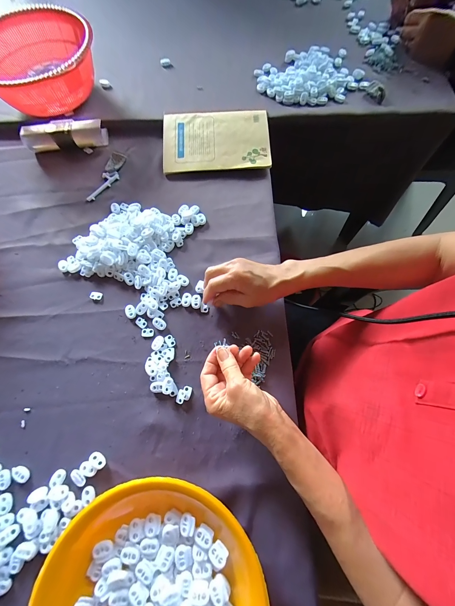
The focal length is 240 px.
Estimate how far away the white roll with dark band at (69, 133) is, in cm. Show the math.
Endpoints: (20, 138), (108, 131)
True size ≈ 17.4 cm
Size in pixels = √((108 - 20)² + (138 - 131)²) = 88 px
Distance = focal length · true size / size in pixels = 240 · 17.4 / 88 = 47.5 cm
